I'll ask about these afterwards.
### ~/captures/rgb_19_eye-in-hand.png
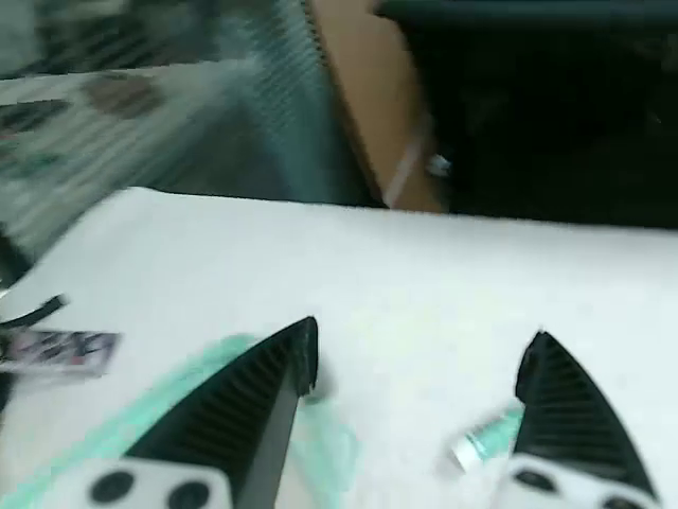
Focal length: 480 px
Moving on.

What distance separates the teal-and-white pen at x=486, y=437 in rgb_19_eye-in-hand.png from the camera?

Approximately 33.4 cm.

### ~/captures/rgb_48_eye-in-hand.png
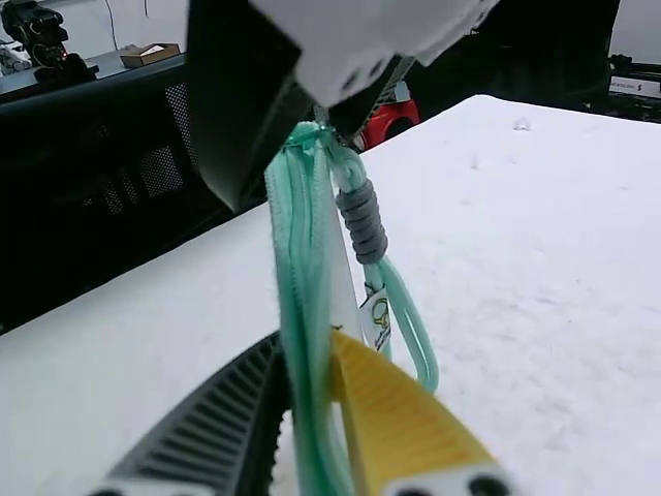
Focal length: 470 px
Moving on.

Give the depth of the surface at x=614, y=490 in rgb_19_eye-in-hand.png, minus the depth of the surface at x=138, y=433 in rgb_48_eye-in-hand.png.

-27.8 cm.

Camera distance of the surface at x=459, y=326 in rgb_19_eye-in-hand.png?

Approximately 42.7 cm.

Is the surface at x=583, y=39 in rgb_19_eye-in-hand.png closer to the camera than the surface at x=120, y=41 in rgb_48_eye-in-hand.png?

Yes.

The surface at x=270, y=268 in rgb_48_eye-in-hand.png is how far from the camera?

Approximately 49.3 cm.

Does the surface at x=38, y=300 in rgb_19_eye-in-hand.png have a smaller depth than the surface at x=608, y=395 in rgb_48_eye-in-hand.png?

No.

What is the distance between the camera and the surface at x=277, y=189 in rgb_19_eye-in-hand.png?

Approximately 107.5 cm.

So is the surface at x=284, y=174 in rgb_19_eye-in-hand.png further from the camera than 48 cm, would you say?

Yes.

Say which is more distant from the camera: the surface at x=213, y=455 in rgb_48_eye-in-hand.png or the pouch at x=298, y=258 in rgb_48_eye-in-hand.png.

The pouch at x=298, y=258 in rgb_48_eye-in-hand.png.

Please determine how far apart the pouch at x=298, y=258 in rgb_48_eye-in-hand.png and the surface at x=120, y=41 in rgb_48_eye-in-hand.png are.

Approximately 234.7 cm.

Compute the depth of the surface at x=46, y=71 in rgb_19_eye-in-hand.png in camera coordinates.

Approximately 65.2 cm.

